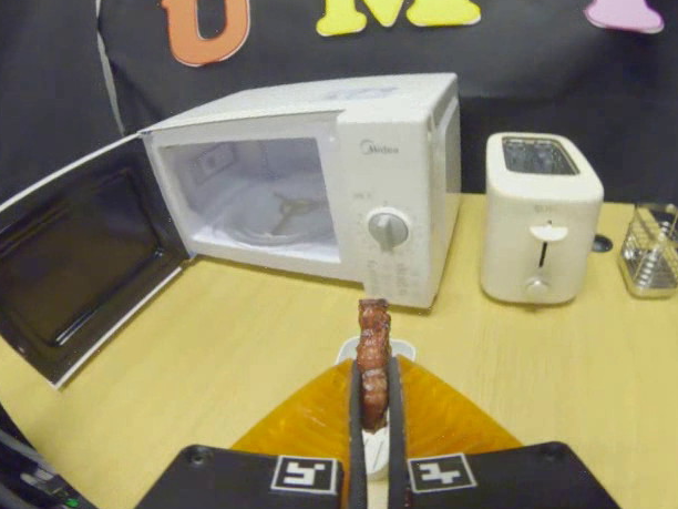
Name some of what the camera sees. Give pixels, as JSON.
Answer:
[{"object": "white dish", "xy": [373, 449]}]

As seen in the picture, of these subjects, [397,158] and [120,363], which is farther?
[120,363]

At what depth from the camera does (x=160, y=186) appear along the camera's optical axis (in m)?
0.473

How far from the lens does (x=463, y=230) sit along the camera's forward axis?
0.546 metres

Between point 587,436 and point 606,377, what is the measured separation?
8.5 centimetres

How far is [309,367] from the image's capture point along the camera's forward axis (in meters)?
0.355

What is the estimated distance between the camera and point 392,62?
623 millimetres

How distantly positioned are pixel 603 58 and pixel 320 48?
596mm

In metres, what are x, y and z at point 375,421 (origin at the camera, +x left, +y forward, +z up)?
(-0.011, 0.108, -0.065)

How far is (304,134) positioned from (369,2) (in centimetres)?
50.0

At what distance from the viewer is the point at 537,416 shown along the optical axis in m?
0.258

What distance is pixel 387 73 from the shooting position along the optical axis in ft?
2.105

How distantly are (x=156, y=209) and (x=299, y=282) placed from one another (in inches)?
9.73

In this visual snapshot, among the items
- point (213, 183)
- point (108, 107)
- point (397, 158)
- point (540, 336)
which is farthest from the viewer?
point (108, 107)

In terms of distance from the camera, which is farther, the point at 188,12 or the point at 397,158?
the point at 188,12

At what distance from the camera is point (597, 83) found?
47.3 cm

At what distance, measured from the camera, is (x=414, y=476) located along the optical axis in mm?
64

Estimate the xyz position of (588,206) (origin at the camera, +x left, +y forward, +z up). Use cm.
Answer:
(-25.6, 29.7, 5.0)
